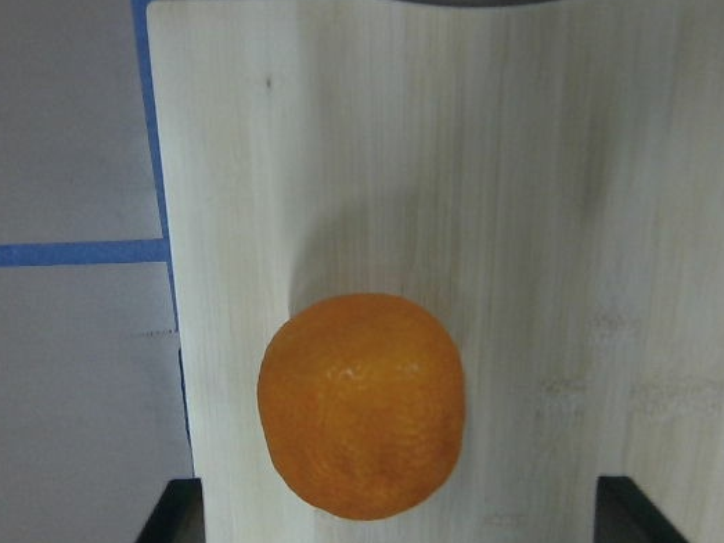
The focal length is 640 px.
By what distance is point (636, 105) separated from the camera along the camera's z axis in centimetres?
21.5

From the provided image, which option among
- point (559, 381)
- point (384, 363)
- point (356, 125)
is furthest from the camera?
point (559, 381)

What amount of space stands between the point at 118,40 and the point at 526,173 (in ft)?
0.500

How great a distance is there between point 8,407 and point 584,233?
0.251 m

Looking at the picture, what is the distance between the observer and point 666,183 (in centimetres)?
22.4

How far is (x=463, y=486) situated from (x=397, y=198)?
0.126m

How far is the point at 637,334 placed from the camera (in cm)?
24.3

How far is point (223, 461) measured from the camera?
10.58 inches

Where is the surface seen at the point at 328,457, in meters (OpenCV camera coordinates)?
(-0.010, 0.057, 0.196)

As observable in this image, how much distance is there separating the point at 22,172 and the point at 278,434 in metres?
0.143

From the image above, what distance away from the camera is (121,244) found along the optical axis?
0.253 m

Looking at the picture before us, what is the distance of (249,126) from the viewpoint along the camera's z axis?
0.219m

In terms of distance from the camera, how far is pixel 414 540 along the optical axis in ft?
0.909

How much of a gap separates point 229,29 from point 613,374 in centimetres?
18.9

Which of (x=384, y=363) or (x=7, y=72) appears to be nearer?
(x=384, y=363)

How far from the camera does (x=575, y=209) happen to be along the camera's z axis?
0.741 ft

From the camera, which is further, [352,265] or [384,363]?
[352,265]

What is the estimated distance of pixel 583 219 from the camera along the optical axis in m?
0.227

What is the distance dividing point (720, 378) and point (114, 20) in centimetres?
26.3

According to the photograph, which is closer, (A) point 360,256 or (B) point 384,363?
(B) point 384,363

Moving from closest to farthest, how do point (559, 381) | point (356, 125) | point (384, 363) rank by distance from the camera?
point (384, 363)
point (356, 125)
point (559, 381)

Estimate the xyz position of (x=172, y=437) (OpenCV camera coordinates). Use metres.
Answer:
(-0.084, 0.073, 0.281)

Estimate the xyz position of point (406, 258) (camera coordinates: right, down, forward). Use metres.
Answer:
(0.016, -0.005, 0.233)
